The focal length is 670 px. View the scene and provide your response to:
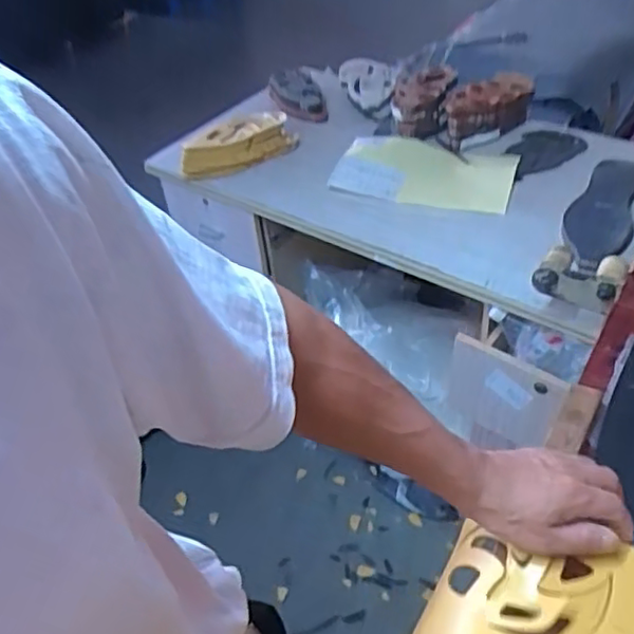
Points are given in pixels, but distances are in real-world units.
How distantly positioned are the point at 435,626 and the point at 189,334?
37.0 cm

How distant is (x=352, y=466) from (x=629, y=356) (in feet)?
3.529

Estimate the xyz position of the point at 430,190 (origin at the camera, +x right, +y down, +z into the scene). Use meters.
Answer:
(0.231, -0.257, 1.370)

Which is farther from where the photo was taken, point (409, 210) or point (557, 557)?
point (409, 210)

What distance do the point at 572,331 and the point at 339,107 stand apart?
35.21 inches

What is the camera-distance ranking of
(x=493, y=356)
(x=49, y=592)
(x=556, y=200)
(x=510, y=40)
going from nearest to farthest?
1. (x=49, y=592)
2. (x=493, y=356)
3. (x=556, y=200)
4. (x=510, y=40)

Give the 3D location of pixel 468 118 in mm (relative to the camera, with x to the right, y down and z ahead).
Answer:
(328, -428, 1455)

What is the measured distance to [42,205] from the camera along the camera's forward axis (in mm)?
249

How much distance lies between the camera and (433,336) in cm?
158.5

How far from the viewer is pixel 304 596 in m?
1.550

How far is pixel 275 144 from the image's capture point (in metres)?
1.514

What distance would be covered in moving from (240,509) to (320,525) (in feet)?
0.713

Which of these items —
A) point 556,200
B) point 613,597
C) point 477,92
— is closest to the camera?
point 613,597

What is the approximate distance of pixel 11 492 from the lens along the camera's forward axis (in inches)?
9.38

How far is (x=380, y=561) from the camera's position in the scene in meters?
1.592

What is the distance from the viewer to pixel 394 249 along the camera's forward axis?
1.216 meters

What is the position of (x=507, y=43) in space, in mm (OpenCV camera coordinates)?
(635, -910, 2242)

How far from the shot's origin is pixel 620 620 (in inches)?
21.14

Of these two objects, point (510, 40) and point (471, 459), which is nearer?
point (471, 459)

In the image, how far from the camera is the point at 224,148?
1481 mm

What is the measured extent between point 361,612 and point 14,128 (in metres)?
1.466

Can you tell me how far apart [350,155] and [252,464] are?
0.904 m

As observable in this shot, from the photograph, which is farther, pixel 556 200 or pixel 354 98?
pixel 354 98
